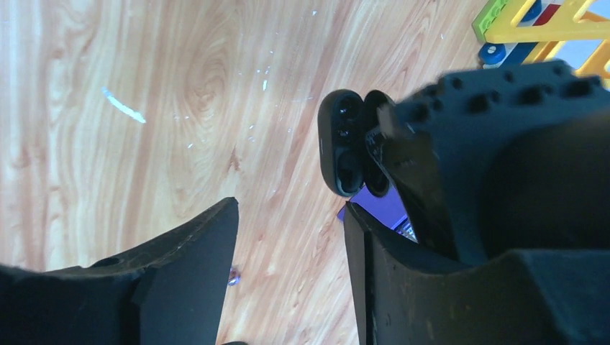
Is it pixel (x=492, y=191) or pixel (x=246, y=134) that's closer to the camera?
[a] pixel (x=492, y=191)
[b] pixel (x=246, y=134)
[a] pixel (x=492, y=191)
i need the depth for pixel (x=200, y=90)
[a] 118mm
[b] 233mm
[b] 233mm
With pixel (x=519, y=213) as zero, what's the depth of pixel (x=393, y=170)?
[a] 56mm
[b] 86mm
[b] 86mm
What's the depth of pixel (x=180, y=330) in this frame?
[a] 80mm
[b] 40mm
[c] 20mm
[a] 80mm
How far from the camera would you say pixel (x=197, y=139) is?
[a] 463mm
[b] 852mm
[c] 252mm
[c] 252mm
